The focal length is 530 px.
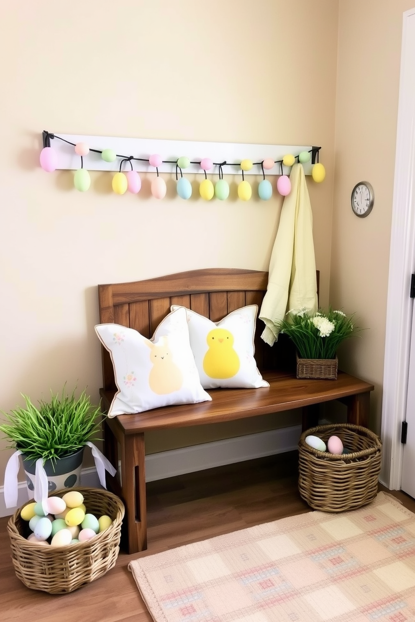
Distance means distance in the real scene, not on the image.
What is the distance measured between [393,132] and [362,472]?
147cm

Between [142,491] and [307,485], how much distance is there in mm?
731

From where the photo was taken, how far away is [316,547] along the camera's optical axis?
203 cm

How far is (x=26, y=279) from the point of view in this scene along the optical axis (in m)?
2.19

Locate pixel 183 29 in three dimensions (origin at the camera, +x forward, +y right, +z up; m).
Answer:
(2.29, -0.11, 1.23)

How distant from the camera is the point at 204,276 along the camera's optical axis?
2.48 meters

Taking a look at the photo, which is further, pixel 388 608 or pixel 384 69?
pixel 384 69

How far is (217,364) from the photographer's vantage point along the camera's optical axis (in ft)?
7.63

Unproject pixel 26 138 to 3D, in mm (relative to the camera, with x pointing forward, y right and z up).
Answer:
(2102, -721, 688)

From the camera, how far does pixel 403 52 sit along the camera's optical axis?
221 centimetres

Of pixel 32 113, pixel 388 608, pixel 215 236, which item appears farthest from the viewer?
pixel 215 236

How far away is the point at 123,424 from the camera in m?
1.98

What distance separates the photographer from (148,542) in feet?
6.93

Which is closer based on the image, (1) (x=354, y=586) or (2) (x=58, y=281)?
(1) (x=354, y=586)

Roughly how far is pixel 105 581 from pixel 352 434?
4.07 feet

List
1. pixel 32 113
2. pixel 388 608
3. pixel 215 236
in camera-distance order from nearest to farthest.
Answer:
pixel 388 608
pixel 32 113
pixel 215 236

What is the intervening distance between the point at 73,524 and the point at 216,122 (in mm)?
1790

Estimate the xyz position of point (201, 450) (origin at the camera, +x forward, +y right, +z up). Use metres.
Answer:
(2.65, -0.03, -0.70)

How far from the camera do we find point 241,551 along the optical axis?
2.02 meters

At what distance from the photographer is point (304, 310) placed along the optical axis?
2580mm

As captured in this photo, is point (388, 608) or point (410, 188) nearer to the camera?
point (388, 608)

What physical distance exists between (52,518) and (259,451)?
3.98 feet

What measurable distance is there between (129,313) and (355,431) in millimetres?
1176
